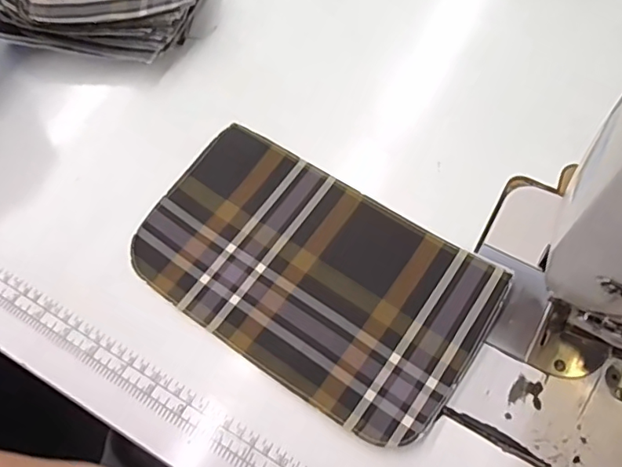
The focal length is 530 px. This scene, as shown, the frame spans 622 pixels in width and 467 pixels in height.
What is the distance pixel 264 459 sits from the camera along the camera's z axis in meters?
0.333

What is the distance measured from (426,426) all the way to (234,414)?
4.80 inches

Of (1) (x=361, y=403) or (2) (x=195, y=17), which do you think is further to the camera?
(2) (x=195, y=17)

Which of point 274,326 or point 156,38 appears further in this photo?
point 156,38

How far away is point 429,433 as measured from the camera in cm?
32.8

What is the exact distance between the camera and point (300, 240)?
1.282 feet

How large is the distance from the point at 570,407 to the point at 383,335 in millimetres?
123

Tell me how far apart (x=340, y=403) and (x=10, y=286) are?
0.253m

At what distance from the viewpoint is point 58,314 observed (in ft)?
1.259

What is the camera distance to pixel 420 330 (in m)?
0.355

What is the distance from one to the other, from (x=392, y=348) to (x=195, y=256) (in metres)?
0.156

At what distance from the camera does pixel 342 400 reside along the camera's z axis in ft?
1.116

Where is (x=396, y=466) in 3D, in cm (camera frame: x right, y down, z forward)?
(5.2, 14.2, 32.2)

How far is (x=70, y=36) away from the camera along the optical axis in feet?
1.520

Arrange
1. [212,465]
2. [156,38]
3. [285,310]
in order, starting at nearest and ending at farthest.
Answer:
1. [212,465]
2. [285,310]
3. [156,38]

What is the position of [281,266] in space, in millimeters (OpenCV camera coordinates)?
(-21, 24, 384)

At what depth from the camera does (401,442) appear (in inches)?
12.73

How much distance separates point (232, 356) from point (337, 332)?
7.2 cm

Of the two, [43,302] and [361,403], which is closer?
[361,403]

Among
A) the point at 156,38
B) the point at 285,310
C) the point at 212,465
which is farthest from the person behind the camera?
the point at 156,38

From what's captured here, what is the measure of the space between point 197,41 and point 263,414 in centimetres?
32.9

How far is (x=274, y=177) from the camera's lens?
1.357 feet

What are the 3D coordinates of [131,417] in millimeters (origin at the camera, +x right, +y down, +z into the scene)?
(-117, 120, 352)
